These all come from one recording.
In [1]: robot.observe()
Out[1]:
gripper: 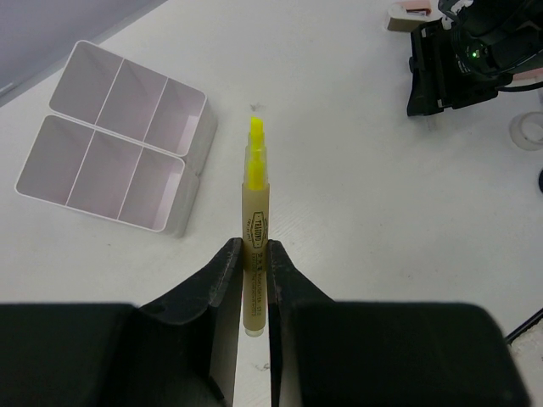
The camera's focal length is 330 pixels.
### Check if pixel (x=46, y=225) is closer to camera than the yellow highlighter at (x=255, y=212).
No

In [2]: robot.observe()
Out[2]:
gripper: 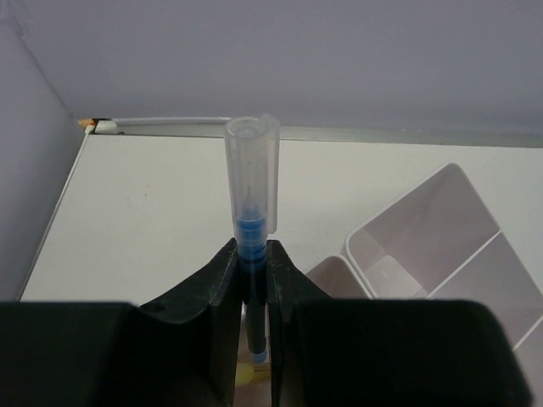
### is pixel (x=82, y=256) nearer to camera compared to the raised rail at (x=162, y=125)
Yes

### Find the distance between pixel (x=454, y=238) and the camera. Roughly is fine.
23 cm

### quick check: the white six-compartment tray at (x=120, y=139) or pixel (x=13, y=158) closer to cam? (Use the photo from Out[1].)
The white six-compartment tray at (x=120, y=139)

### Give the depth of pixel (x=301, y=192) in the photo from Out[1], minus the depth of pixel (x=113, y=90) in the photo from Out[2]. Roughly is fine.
8 cm

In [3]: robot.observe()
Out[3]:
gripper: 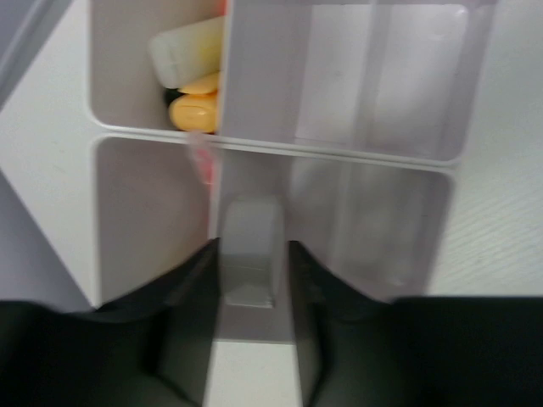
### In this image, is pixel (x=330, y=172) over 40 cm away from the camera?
No

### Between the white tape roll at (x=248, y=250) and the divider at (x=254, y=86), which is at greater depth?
The divider

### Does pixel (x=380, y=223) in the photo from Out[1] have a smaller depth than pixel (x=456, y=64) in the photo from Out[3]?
No

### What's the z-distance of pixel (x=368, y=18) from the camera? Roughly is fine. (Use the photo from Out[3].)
21 cm

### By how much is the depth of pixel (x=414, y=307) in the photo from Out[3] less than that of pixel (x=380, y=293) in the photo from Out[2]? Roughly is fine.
25 cm

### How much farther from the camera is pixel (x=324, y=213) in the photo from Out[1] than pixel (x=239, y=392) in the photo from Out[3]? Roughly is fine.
14 cm

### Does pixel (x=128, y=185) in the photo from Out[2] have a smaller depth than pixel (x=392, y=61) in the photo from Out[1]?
Yes

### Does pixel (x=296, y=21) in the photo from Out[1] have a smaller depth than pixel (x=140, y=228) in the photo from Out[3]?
No

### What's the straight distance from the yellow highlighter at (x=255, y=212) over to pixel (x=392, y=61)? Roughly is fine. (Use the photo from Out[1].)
46 cm

